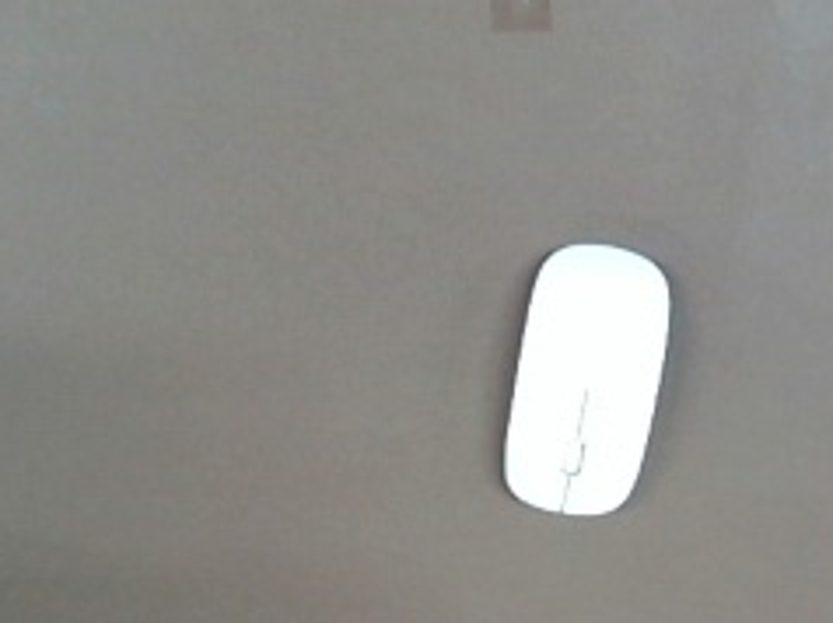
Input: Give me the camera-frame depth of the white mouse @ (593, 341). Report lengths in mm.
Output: The distance between the lens and the white mouse @ (593, 341) is 552 millimetres.
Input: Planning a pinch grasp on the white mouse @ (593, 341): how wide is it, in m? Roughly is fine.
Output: The span of the white mouse @ (593, 341) from edge to edge is 0.06 metres.
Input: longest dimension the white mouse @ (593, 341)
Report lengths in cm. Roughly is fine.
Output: Measured end to end, the white mouse @ (593, 341) is approximately 11 centimetres.
